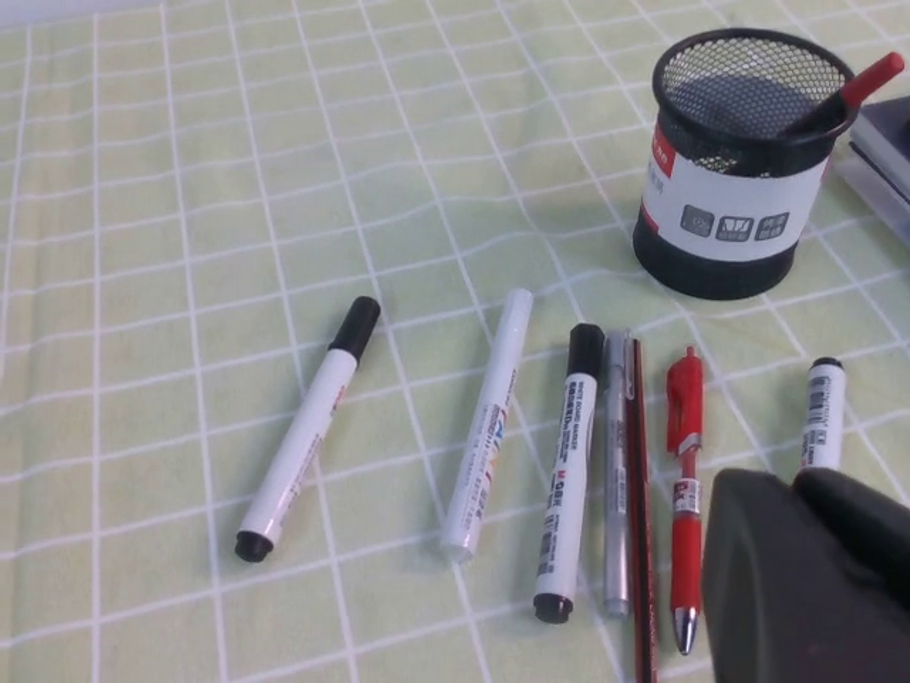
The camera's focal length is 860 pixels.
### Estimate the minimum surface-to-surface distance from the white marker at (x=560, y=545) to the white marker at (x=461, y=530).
2.2 centimetres

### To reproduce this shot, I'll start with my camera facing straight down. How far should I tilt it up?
40°

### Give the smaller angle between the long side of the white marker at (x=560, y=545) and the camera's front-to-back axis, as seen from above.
13°

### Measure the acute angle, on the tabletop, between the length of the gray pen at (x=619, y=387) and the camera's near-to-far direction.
11°

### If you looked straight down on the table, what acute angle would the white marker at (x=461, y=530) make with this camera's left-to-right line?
77°

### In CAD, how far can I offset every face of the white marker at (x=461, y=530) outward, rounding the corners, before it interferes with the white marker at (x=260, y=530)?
5.8 centimetres

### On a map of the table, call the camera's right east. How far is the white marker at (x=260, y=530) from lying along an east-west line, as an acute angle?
74°

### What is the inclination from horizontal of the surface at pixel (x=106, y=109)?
0°

